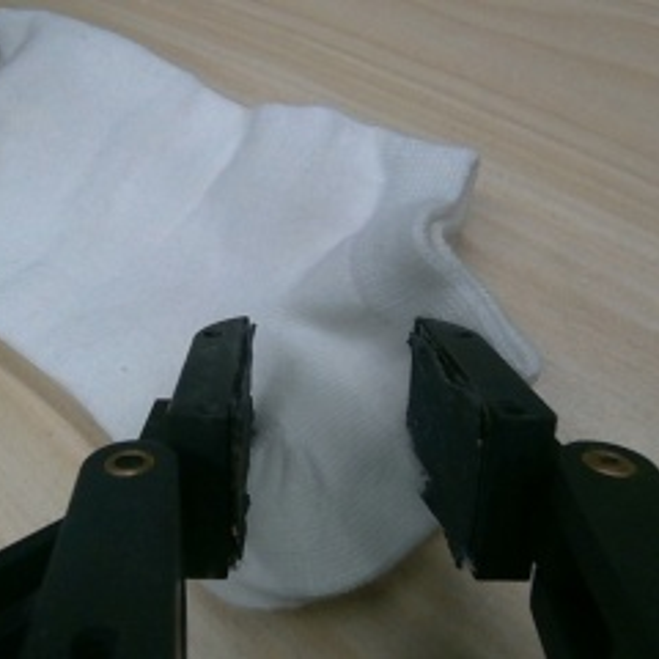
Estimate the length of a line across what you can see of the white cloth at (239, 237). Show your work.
Physical size ≈ 8.1 cm
Edges: (76, 393), (361, 123)
Apparent size = √((361 − 76)² + (393 − 123)²) = 393 px
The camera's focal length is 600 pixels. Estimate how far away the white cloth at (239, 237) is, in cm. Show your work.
Depth = focal length × physical size ÷ apparent size = 600 × 8.1 ÷ 393 = 12.4 cm
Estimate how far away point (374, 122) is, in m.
0.150
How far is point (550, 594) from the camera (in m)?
0.065
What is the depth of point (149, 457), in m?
0.067
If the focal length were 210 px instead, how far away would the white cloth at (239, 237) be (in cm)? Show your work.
Depth = focal length × physical size ÷ apparent size = 210 × 8.1 ÷ 393 = 4.3 cm
